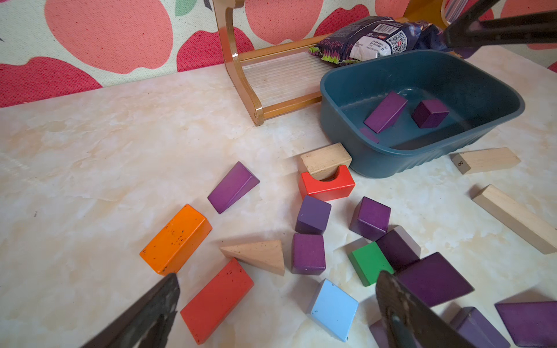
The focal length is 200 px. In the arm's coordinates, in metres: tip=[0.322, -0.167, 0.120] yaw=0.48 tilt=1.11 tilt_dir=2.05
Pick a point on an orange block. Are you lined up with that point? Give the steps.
Orange block: at (173, 245)
Spot straight below the gripper: (274, 301)
Error right in the picture ≈ -0.096 m
Error up in the picture ≈ 0.040 m
Picture right, in the arm's axes = (cos(yaw), sin(yaw)) = (cos(0.48), sin(0.48)) = (0.887, 0.462)
Picture up, in the arm's axes = (-sin(yaw), cos(yaw)) = (-0.462, 0.887)
Move = error right * picture right + error up * picture up = -0.096 * (0.887, 0.462) + 0.040 * (-0.462, 0.887) = (-0.104, -0.009) m
Target = tip + move = (0.322, -0.167) + (-0.104, -0.009) = (0.218, -0.176) m
Distance to move = sqrt((-0.104)^2 + (-0.009)^2) = 0.104 m
Lined up (within 0.02 m)? 0.104 >= 0.02, so no
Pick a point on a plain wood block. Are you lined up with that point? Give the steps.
Plain wood block: at (262, 254)
Spot straight below the gripper: (274, 301)
Error right in the picture ≈ -0.011 m
Error up in the picture ≈ 0.033 m
Picture right, in the arm's axes = (cos(yaw), sin(yaw)) = (cos(0.48), sin(0.48)) = (0.887, 0.462)
Picture up, in the arm's axes = (-sin(yaw), cos(yaw)) = (-0.462, 0.887)
Move = error right * picture right + error up * picture up = -0.011 * (0.887, 0.462) + 0.033 * (-0.462, 0.887) = (-0.025, 0.024) m
Target = tip + move = (0.322, -0.167) + (-0.025, 0.024) = (0.297, -0.143) m
Distance to move = sqrt((-0.025)^2 + 0.024^2) = 0.035 m
Lined up (within 0.02 m)? 0.035 >= 0.02, so no
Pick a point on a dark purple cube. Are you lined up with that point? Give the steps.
Dark purple cube: at (314, 213)
Spot straight below the gripper: (274, 301)
Error right in the picture ≈ 0.041 m
Error up in the picture ≈ 0.071 m
Picture right, in the arm's axes = (cos(yaw), sin(yaw)) = (cos(0.48), sin(0.48)) = (0.887, 0.462)
Picture up, in the arm's axes = (-sin(yaw), cos(yaw)) = (-0.462, 0.887)
Move = error right * picture right + error up * picture up = 0.041 * (0.887, 0.462) + 0.071 * (-0.462, 0.887) = (0.004, 0.082) m
Target = tip + move = (0.322, -0.167) + (0.004, 0.082) = (0.326, -0.085) m
Distance to move = sqrt(0.004^2 + 0.082^2) = 0.082 m
Lined up (within 0.02 m)? 0.082 >= 0.02, so no
